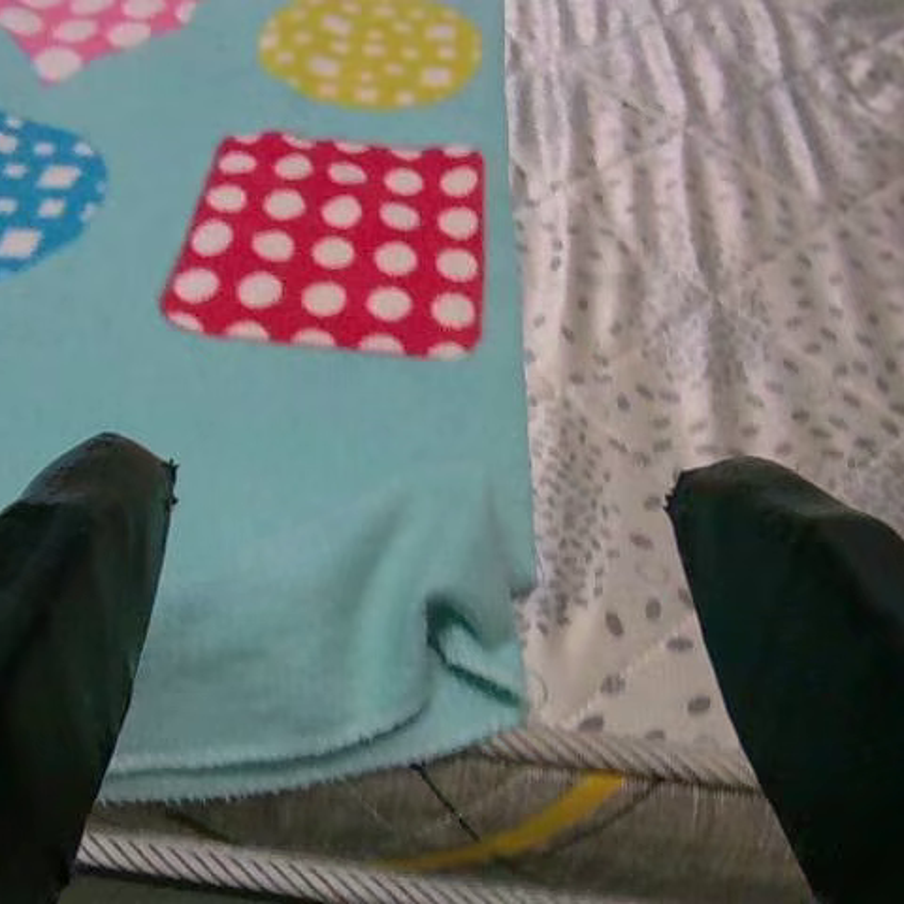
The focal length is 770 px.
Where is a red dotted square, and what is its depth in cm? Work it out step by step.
Pixel: (321, 243)
Edge pixels: (189, 232), (483, 255)
Apparent size = √((483 − 189)² + (255 − 232)²) = 295 px
True size ≈ 13.4 cm
Depth = focal length × true size ÷ apparent size = 770 × 13.4 ÷ 295 = 35.0 cm
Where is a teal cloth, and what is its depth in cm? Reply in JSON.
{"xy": [351, 560], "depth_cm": 23.0}
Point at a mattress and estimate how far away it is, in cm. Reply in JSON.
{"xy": [741, 168], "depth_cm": 40.8}
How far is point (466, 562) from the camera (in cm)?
22.8
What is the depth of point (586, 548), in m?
0.265
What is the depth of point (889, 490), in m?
0.286
